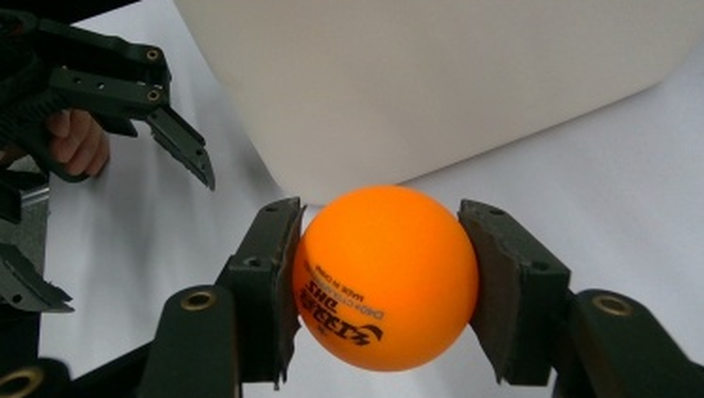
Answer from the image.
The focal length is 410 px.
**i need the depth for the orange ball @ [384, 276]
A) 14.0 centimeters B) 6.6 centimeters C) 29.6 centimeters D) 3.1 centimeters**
B) 6.6 centimeters

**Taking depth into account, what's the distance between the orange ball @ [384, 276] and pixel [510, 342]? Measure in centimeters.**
2.3 centimeters

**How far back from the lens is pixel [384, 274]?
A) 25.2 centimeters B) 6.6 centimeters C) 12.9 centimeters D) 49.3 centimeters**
B) 6.6 centimeters

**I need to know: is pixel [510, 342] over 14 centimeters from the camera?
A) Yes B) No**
B) No

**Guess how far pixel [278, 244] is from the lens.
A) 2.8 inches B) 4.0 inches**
A) 2.8 inches

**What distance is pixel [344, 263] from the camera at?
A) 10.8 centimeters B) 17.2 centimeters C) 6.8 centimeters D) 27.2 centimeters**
C) 6.8 centimeters

